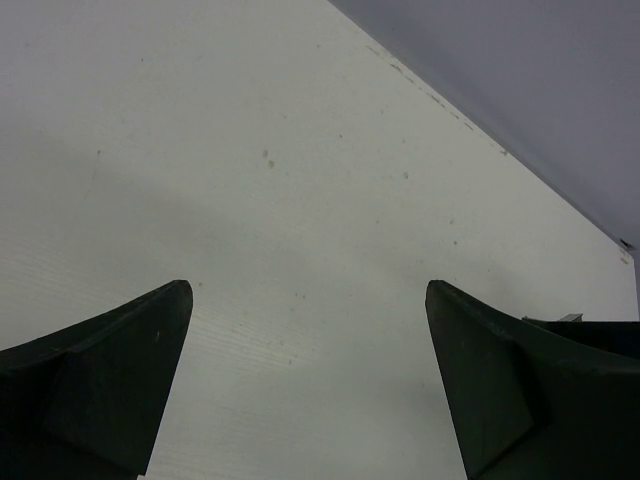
How far back from the lens is pixel (x=199, y=221)?
(1) 31.9 cm
(2) 145.5 cm
(3) 68.1 cm
Answer: 1
Identify the one closer to the camera: pixel (x=354, y=226) or pixel (x=432, y=183).
(1) pixel (x=432, y=183)
(2) pixel (x=354, y=226)
Answer: 2
which is deeper pixel (x=488, y=291) or pixel (x=155, y=330)
(1) pixel (x=488, y=291)
(2) pixel (x=155, y=330)
Answer: 1
What depth would a depth sensor at the camera report for pixel (x=309, y=233)?
(1) 135.9 cm
(2) 37.7 cm
(3) 19.8 cm
(4) 71.5 cm
Answer: 2
